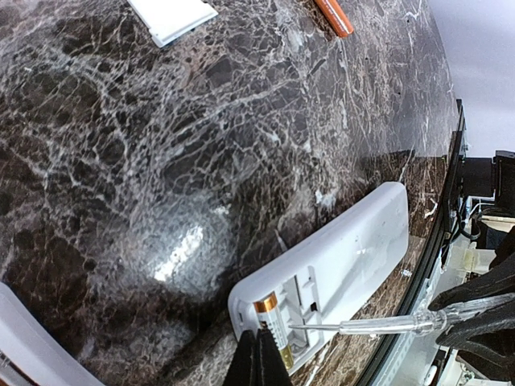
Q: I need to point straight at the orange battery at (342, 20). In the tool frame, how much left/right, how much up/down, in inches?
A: Right 1.9 in, up 4.8 in.
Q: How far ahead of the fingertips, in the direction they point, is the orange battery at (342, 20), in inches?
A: 3.6 in.
